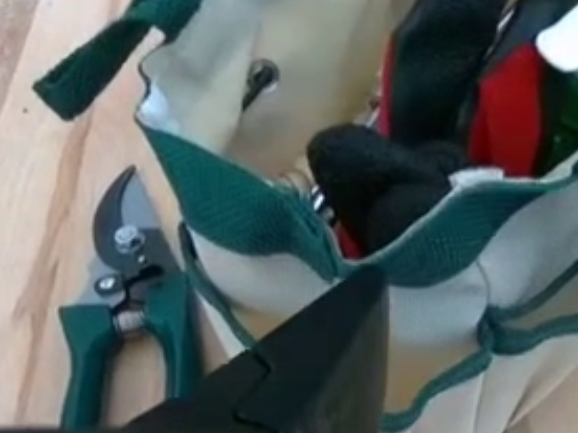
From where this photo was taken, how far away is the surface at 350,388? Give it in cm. The camera is 8.1 cm from the surface at 350,388.
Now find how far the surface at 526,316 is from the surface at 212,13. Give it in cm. About 11.4 cm apart.
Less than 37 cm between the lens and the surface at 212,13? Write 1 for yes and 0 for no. 1
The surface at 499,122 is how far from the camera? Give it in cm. The camera is 16.5 cm from the surface at 499,122.
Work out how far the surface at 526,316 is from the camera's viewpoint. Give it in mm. Around 147 mm.
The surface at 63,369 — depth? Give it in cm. About 29.3 cm.
